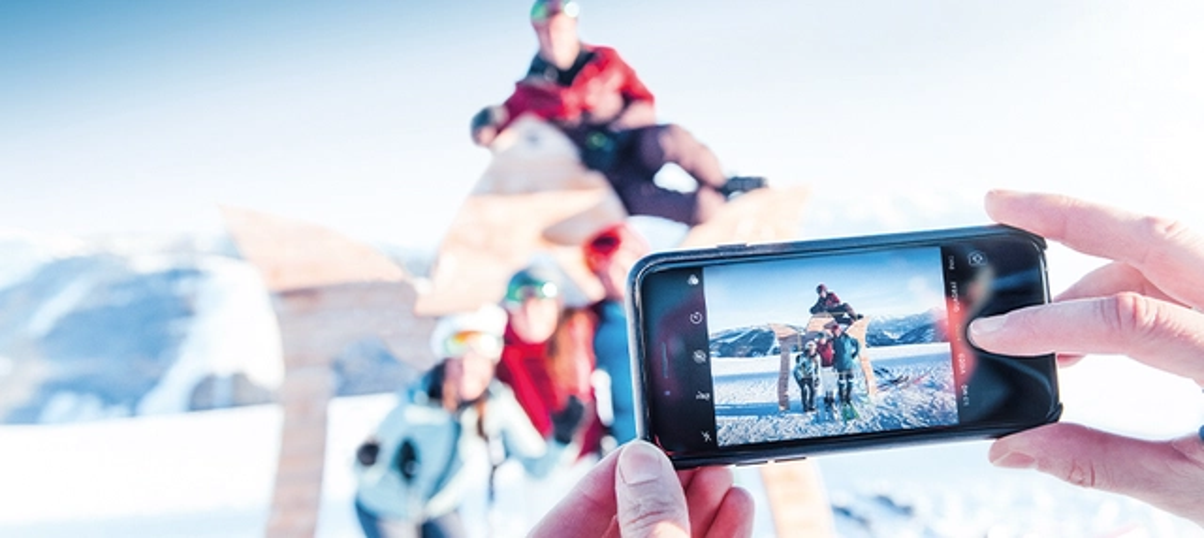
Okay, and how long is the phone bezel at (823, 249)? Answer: 138 mm
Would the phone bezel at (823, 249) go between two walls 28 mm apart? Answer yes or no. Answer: no
